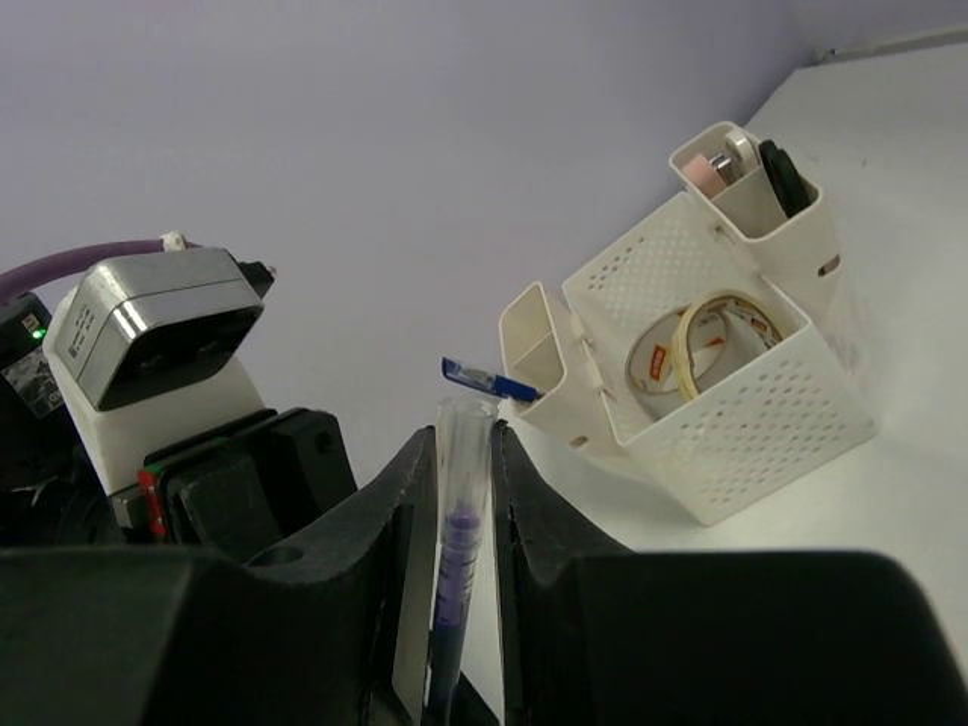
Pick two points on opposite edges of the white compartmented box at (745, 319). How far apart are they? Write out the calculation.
Real span ≈ 18.4 cm
Opposite edges: (593, 459), (835, 237)
Apparent span = sqrt((835 - 593)^2 + (459 - 237)^2) = 328 px
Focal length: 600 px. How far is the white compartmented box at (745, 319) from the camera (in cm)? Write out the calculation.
Distance from the camera = focal length * real span / apparent span = 600 * 18.4 / 328 = 33.7 cm
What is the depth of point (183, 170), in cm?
49.9
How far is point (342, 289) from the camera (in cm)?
57.7
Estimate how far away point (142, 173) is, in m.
0.489
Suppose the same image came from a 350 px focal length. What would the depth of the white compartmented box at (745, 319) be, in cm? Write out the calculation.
Distance from the camera = focal length * real span / apparent span = 350 * 18.4 / 328 = 19.6 cm
